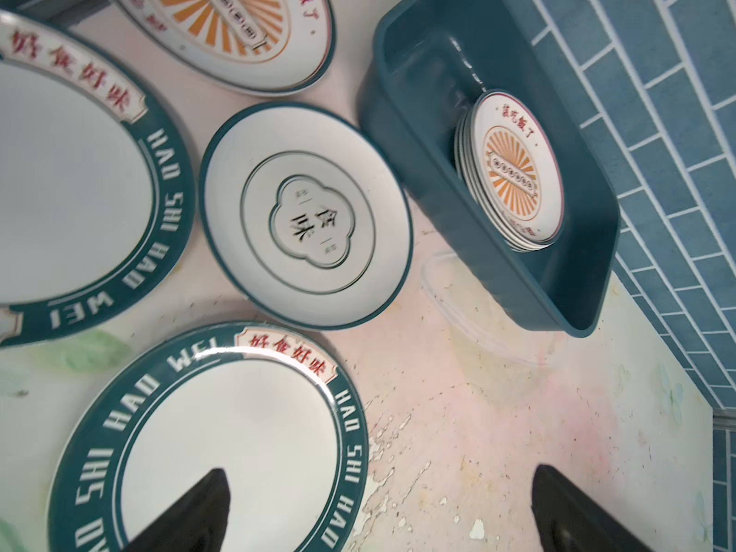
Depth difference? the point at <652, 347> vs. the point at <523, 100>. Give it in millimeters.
About 155 mm.

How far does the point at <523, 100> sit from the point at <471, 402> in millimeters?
About 363 mm.

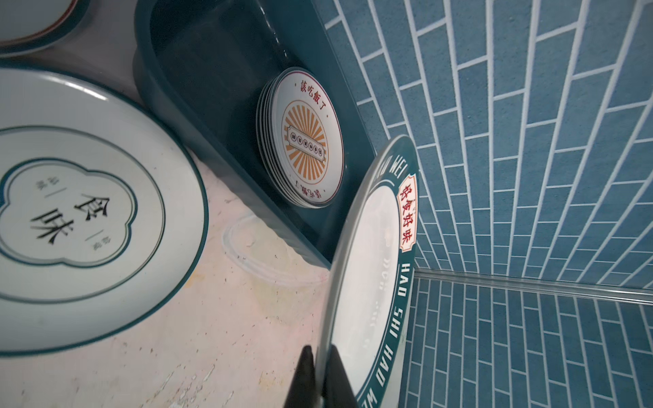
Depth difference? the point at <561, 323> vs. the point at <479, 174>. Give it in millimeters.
About 234 mm.

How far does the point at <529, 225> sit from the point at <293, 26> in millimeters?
About 657 mm.

